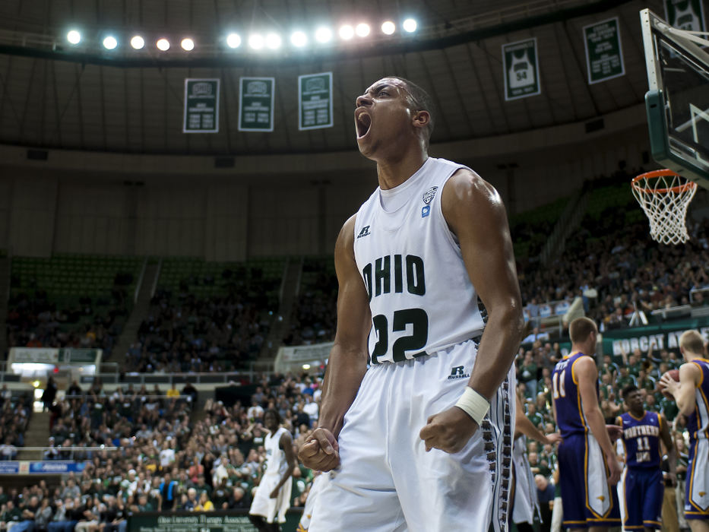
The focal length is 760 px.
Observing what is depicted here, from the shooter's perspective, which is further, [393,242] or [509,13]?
[509,13]

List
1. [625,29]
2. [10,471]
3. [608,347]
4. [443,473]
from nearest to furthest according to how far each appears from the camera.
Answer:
[443,473]
[608,347]
[10,471]
[625,29]

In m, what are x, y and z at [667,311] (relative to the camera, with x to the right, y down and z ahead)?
(6.24, 0.90, 15.09)

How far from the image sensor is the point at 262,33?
87.0 ft

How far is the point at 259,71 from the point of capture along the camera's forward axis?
27297 mm

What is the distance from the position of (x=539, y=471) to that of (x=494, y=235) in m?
9.54

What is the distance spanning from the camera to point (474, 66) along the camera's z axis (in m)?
26.8

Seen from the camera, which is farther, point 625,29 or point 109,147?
point 109,147

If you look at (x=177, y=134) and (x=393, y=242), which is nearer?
(x=393, y=242)

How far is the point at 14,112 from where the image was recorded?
28922mm

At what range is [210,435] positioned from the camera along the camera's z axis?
1880 cm

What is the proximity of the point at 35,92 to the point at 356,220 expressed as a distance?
93.3 feet

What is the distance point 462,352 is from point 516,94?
1767 cm

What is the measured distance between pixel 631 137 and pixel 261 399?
55.6ft

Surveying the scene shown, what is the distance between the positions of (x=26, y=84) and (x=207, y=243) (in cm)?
980

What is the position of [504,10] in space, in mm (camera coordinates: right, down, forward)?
(4568, -7764, 22969)

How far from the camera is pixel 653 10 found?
22.8m

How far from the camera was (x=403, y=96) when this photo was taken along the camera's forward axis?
3039 mm

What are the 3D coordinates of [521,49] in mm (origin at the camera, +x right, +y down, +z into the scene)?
(4282, -5537, 19375)

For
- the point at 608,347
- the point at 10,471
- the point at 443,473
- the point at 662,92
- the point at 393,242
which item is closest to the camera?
the point at 443,473

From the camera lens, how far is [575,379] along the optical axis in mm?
6199

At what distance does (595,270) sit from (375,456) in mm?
22250

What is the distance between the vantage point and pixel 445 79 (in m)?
27.5
